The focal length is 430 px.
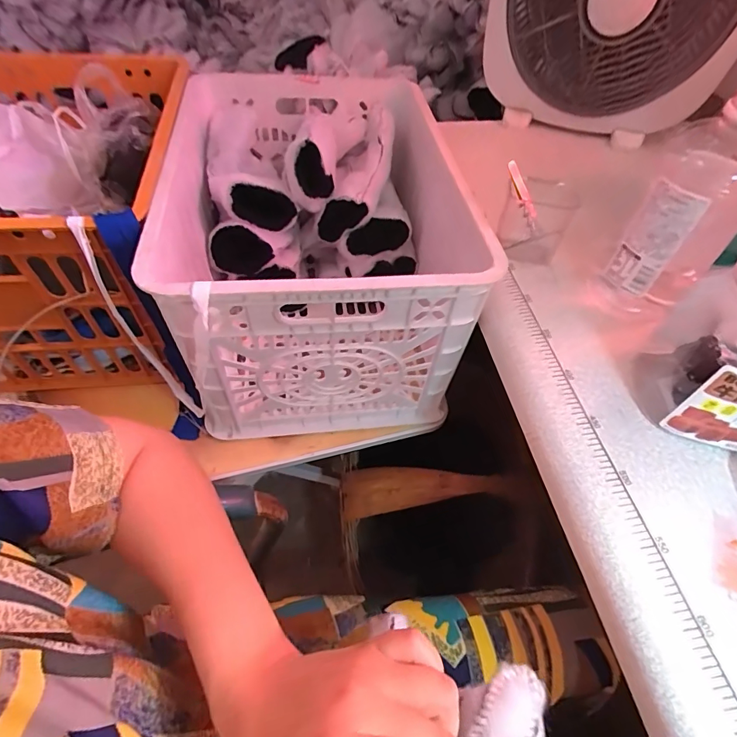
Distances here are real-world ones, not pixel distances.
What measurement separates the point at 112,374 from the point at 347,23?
644mm

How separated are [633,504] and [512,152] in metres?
0.593

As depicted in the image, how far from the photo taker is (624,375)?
1.283ft

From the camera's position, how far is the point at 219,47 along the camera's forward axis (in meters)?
1.018

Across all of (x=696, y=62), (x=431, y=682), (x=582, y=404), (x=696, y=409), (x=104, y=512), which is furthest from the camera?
(x=696, y=62)

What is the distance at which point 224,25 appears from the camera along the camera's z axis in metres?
1.011

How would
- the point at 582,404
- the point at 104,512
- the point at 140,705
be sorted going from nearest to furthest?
the point at 140,705 < the point at 104,512 < the point at 582,404

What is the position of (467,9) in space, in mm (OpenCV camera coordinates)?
(185, -676, 803)

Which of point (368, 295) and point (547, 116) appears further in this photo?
point (547, 116)

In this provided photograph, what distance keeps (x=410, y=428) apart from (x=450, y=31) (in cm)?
79.6

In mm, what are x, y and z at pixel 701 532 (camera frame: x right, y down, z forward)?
(241, 119, 309)

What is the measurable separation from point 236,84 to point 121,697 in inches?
27.25

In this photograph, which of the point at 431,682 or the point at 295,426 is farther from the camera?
the point at 295,426

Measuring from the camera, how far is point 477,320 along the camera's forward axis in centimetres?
45.9

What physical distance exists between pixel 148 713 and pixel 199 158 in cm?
63.4

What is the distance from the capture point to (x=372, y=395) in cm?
55.9

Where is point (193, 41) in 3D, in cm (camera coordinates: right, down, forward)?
(-44.8, -83.7, 109.1)

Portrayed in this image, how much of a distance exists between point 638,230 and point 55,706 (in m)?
0.510

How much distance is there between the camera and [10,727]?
17.8 centimetres

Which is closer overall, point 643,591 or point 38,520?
point 38,520

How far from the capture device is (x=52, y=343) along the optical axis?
1.758ft

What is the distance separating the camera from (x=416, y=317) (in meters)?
0.441

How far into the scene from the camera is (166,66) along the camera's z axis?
2.049 ft
